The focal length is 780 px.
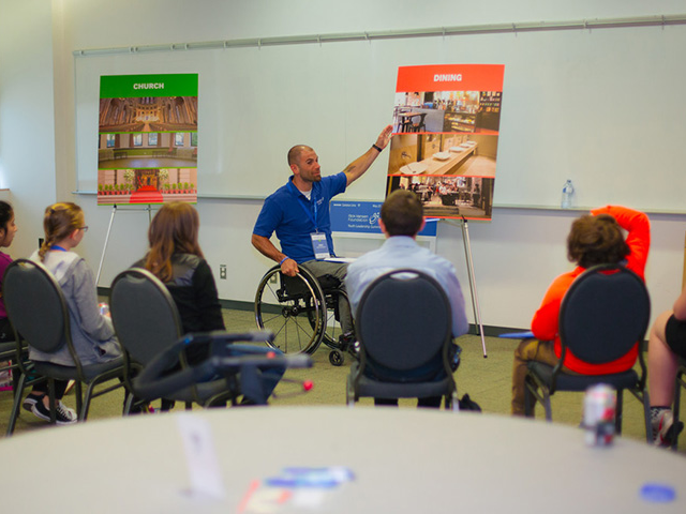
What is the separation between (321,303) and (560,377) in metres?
2.19

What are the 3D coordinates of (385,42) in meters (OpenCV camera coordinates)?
(0.34, -1.74, 6.34)

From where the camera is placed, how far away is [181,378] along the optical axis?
60.9 inches

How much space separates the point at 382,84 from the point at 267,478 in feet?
17.3

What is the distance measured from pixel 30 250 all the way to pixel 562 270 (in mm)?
5343

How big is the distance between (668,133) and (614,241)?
2.92 m

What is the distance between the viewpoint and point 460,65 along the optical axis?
18.3ft

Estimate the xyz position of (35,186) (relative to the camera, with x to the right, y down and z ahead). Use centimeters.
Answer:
(-311, -71, 787)

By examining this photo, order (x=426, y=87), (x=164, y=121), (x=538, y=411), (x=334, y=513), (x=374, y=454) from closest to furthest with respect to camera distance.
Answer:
1. (x=334, y=513)
2. (x=374, y=454)
3. (x=538, y=411)
4. (x=426, y=87)
5. (x=164, y=121)

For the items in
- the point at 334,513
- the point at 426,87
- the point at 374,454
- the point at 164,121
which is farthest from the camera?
the point at 164,121

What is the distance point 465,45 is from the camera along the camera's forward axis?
606cm

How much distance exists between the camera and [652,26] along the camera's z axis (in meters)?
5.49

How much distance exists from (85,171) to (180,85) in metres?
1.70

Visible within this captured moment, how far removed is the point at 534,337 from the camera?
123 inches

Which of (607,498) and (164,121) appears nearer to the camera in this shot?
(607,498)

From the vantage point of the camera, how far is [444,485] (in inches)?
55.6

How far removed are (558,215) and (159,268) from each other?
145 inches

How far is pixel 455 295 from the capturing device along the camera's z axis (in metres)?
3.03

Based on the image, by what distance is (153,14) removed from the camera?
7.41 metres

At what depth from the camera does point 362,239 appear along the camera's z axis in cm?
653

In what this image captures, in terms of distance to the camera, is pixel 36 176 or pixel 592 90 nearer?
pixel 592 90

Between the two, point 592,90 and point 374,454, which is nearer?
point 374,454

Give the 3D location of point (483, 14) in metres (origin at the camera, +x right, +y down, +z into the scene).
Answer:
(1.08, -1.87, 6.01)
